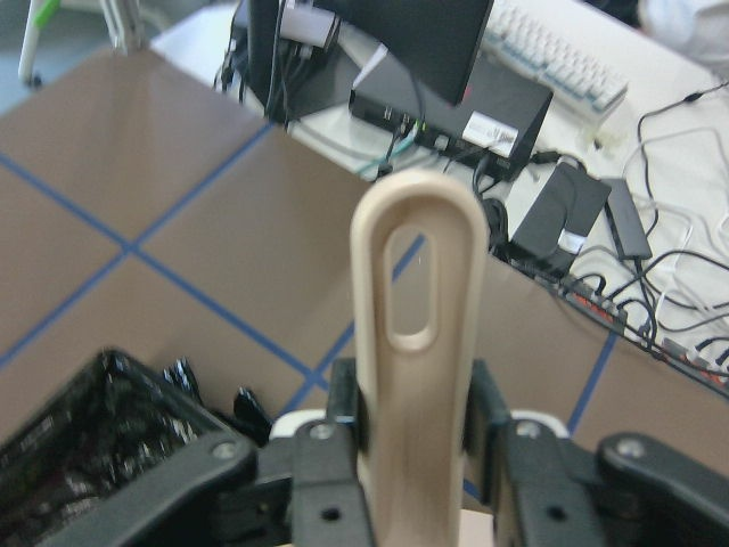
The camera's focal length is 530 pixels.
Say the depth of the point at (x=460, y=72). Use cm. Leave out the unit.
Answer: 65.4
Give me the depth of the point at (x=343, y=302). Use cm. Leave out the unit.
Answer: 60.0
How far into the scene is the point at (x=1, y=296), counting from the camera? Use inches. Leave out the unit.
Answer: 21.5
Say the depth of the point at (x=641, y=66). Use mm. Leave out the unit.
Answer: 968
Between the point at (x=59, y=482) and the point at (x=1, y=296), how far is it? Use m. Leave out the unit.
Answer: 0.215
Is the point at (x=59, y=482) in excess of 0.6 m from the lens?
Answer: No
